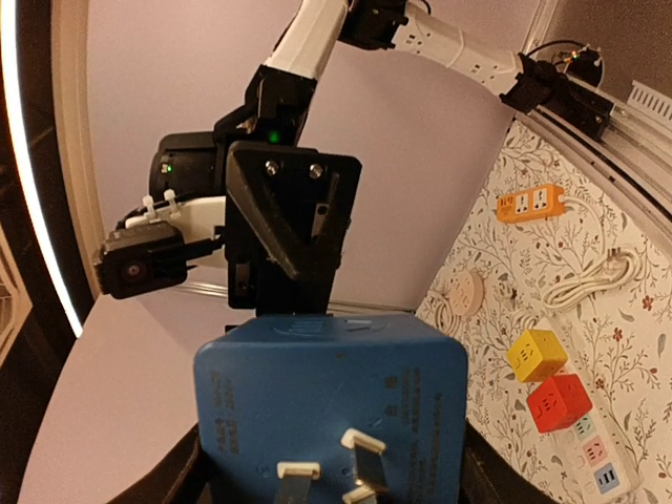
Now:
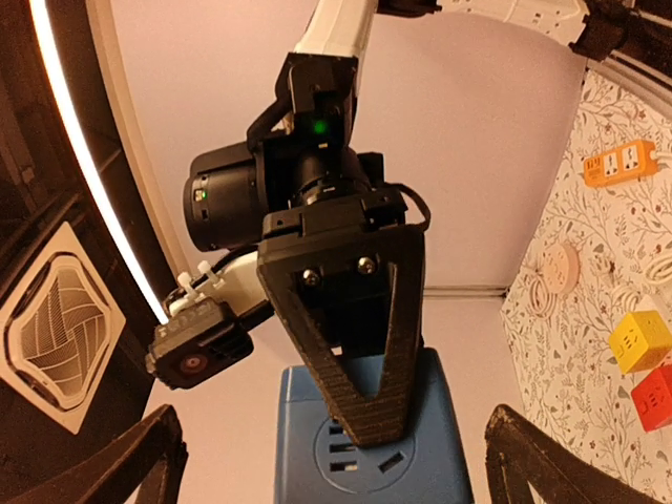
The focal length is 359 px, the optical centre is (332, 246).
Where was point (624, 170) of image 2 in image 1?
[533, 209]
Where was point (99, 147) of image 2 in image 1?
[33, 120]
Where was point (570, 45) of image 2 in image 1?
[501, 96]
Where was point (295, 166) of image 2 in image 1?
hidden
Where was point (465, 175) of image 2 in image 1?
[386, 200]
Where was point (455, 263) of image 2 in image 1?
[365, 281]
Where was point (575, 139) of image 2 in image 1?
[493, 179]
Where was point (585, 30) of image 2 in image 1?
[516, 86]
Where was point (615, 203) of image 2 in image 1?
[522, 237]
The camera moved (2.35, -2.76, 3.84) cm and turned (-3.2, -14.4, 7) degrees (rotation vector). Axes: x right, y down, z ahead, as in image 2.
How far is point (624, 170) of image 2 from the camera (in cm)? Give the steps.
Match in image 1: (533, 209)
Lens distortion: too large to triangulate
Depth by eye: about 40.4 cm
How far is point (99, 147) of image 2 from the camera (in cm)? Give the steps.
Match in image 1: (33, 120)
Lens distortion: too large to triangulate
Depth by eye: about 212.2 cm
